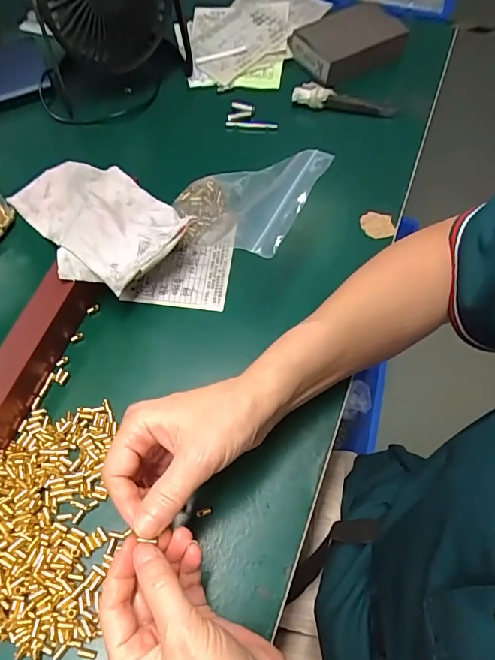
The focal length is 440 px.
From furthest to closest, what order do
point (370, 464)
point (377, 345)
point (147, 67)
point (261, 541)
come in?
point (147, 67) → point (370, 464) → point (377, 345) → point (261, 541)

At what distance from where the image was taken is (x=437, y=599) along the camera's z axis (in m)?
0.19

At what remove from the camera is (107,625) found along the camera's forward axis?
0.622 ft

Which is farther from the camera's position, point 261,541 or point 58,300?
point 58,300

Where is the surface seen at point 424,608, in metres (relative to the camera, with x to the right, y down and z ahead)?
(0.088, 0.139, 0.206)

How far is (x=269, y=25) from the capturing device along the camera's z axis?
22.38 inches

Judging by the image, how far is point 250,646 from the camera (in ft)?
0.63

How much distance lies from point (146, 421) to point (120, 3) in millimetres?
412

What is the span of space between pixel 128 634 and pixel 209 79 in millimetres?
545

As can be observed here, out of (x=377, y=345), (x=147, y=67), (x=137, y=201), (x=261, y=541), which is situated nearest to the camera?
(x=261, y=541)

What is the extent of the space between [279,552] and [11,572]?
0.17m

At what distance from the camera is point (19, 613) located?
22.5 cm

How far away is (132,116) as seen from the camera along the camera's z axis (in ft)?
1.65

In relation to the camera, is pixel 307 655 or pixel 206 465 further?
pixel 307 655

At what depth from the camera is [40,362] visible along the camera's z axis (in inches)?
12.93

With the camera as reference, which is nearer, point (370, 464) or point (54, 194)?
point (54, 194)

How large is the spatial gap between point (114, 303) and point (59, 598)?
231 millimetres

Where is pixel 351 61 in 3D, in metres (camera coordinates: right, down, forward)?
(0.096, -0.256, 0.529)

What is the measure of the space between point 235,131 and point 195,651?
0.48 meters

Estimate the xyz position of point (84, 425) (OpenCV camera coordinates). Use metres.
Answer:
(-0.122, 0.072, 0.304)

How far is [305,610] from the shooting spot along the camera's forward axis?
16.70 inches

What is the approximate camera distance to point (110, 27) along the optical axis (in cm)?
47.0
